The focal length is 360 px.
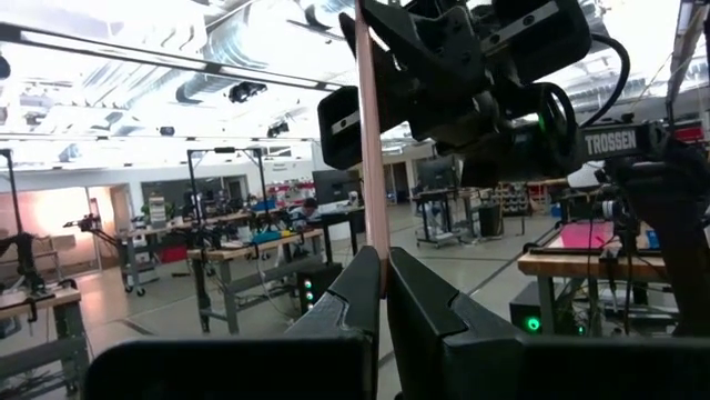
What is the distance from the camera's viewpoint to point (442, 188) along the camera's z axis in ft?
19.041

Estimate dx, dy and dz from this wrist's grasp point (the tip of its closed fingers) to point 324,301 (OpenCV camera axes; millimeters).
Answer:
(-17, 0, -38)

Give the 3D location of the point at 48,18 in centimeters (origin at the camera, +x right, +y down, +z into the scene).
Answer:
(-243.1, -145.1, 279.6)

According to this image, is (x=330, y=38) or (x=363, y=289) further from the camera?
(x=330, y=38)

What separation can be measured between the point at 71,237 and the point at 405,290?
22.030 ft

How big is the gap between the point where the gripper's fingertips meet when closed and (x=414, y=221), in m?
6.222

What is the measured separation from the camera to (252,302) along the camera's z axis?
12.423ft

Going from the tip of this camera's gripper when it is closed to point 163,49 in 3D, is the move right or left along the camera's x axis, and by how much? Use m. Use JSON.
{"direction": "left", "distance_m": 1.826}

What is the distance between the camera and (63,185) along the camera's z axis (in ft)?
17.121

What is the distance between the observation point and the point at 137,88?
4.413m

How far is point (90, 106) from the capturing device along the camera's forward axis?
14.830ft

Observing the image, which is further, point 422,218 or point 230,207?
point 422,218

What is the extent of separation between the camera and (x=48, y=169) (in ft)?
16.731

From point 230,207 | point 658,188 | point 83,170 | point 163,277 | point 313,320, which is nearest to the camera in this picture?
point 313,320

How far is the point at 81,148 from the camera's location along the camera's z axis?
5161 mm

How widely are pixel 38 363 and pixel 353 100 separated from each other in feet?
9.729

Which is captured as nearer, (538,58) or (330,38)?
(538,58)

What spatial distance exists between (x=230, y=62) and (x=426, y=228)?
3.791 meters

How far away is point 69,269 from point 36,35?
389.2 centimetres

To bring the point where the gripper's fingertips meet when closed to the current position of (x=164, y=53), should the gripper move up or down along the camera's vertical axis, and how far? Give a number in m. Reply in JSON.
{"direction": "up", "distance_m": 1.422}

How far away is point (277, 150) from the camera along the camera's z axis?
17.889 feet

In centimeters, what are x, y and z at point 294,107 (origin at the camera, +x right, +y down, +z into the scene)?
(-98.9, -150.5, 564.6)

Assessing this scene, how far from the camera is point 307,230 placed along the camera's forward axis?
157.04 inches

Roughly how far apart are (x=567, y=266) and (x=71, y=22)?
12.786 ft

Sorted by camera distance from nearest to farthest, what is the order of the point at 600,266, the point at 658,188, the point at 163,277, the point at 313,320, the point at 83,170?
the point at 313,320 → the point at 658,188 → the point at 600,266 → the point at 83,170 → the point at 163,277

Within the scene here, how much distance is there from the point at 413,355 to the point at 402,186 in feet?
20.165

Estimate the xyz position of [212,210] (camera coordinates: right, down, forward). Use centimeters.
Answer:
(-195.4, 10.1, 482.9)
